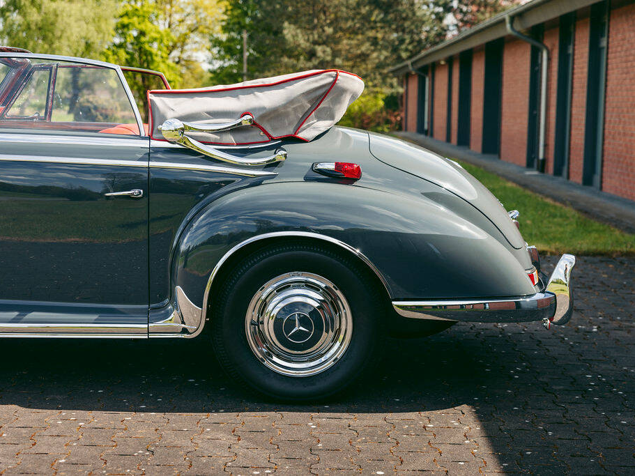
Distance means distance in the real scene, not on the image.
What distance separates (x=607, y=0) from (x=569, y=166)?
367cm

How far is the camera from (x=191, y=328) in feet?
12.9

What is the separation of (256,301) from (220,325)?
0.71ft

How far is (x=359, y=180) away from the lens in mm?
4027

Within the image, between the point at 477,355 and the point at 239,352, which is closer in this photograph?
the point at 239,352

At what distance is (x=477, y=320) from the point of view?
390 cm

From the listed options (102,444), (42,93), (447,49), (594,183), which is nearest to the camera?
(102,444)

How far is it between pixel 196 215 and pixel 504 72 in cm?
1888

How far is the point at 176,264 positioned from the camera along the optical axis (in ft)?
12.8

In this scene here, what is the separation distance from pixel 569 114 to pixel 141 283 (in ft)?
43.5

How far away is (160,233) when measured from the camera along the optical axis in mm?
3940

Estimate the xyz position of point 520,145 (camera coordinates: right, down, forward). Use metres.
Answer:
(4.82, -2.20, 19.40)

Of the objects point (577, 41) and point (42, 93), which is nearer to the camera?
point (42, 93)

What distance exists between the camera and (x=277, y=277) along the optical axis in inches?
153

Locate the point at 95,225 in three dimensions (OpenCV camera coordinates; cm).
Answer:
(-107, -6, 393)

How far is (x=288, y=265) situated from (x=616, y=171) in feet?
33.3

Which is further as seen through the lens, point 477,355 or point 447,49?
point 447,49

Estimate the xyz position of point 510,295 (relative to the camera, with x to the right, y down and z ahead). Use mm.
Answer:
(929, 278, 3927)

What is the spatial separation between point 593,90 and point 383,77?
38.1 metres

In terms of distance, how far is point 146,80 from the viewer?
985cm

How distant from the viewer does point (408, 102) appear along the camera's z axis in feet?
140

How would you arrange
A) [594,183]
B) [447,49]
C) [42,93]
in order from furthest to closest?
[447,49] > [594,183] > [42,93]

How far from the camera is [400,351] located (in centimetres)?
502
